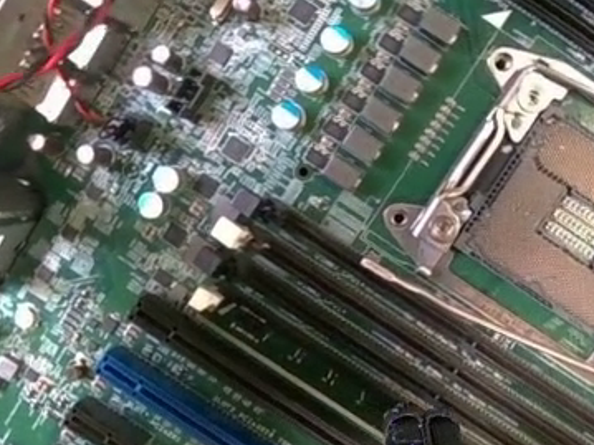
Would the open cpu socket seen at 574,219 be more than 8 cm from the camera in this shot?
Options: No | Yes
Yes
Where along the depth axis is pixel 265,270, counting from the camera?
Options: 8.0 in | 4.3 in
8.0 in
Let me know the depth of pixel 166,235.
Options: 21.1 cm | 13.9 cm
21.1 cm
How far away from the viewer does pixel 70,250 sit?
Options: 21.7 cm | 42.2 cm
21.7 cm
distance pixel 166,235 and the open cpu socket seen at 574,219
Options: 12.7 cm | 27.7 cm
12.7 cm
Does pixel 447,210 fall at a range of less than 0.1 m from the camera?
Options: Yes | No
No
